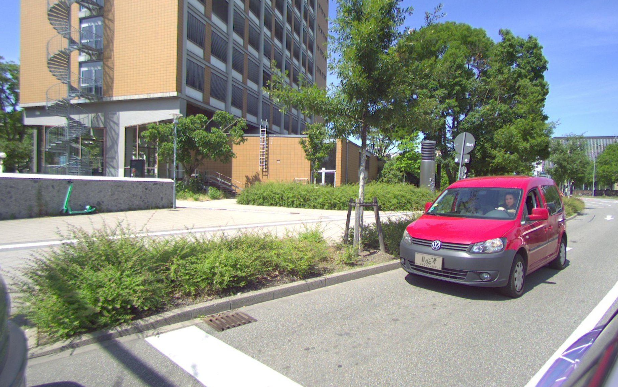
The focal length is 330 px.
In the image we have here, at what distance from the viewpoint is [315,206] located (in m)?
18.9

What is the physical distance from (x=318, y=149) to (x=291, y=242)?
571 inches

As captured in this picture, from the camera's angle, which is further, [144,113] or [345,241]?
[144,113]

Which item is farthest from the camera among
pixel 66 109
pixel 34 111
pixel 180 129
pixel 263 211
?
pixel 34 111

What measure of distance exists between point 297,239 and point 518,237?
406 cm

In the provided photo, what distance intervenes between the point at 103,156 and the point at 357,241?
28.1 metres

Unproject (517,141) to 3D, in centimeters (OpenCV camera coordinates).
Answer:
(909, -220, 1484)

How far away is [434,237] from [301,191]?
14.6 m

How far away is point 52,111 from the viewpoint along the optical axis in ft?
97.5

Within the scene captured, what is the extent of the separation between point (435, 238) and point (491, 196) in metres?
3.03

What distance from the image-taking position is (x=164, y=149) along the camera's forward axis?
22623 millimetres

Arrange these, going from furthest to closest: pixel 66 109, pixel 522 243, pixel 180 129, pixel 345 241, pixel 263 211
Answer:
pixel 66 109, pixel 180 129, pixel 263 211, pixel 345 241, pixel 522 243

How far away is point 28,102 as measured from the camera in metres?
30.1

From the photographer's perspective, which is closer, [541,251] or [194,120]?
[541,251]

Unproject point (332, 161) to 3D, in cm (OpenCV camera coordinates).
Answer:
(227, -302, 3325)

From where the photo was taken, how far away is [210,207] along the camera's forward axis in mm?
16724

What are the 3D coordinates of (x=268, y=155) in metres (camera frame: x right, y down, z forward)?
(-3.37, -3.06, 27.76)

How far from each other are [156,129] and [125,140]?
643cm

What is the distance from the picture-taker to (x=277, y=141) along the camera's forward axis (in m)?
27.6

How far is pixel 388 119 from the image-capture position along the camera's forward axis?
7516 millimetres

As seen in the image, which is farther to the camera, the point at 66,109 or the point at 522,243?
the point at 66,109

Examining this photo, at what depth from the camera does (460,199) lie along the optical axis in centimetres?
705

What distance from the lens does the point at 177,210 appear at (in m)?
14.0
